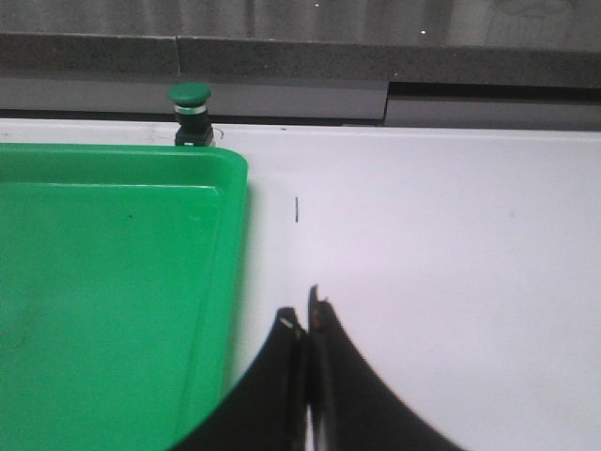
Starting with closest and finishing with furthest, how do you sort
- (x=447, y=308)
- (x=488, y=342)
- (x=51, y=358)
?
(x=51, y=358) → (x=488, y=342) → (x=447, y=308)

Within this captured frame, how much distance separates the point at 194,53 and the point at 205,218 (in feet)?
0.636

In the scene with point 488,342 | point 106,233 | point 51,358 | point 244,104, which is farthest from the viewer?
point 244,104

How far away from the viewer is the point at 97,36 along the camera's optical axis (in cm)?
46.1

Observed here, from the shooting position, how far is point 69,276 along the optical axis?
1.043ft

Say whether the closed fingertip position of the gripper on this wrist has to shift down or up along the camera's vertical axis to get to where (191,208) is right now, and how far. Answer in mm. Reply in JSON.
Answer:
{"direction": "up", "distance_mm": 37}

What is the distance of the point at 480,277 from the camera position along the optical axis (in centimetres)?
33.5

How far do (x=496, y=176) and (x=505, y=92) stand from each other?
12.7 cm

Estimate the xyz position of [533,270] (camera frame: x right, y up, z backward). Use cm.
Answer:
(17.4, -4.1, -34.3)

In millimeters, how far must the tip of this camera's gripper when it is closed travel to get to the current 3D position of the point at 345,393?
42

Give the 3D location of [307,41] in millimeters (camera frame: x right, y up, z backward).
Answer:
(10, 175, -470)

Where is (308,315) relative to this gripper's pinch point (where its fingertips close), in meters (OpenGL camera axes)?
(-0.001, 0.009, 0.011)

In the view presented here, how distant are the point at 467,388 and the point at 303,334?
0.669ft

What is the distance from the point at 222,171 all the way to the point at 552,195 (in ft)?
0.985

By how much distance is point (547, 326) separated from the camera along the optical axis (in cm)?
30.0

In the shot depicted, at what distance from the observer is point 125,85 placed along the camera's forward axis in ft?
1.646

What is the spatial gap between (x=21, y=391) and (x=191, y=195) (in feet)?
0.649

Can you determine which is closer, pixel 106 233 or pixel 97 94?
pixel 106 233

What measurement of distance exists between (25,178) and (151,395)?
0.255m

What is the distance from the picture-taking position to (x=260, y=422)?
68 millimetres

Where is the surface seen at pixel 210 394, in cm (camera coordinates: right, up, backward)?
(-4.2, -8.6, -22.4)

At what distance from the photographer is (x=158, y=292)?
0.309 meters

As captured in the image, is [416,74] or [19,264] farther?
[416,74]

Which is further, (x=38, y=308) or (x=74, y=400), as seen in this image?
(x=38, y=308)

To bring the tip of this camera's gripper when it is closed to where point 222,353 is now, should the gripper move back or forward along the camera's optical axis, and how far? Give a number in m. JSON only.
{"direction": "forward", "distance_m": 0.125}

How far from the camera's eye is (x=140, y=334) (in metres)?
0.281

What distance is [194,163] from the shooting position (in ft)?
1.329
